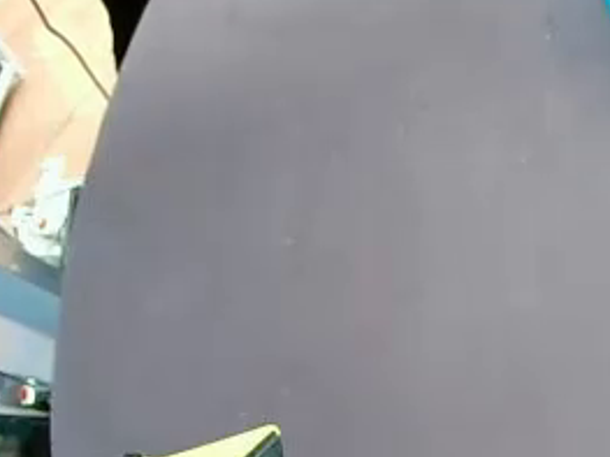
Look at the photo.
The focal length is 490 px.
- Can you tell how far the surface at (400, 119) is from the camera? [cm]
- 48.6 centimetres
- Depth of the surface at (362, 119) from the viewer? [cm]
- 49.5 centimetres
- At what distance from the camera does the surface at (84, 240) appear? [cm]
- 51.6 centimetres
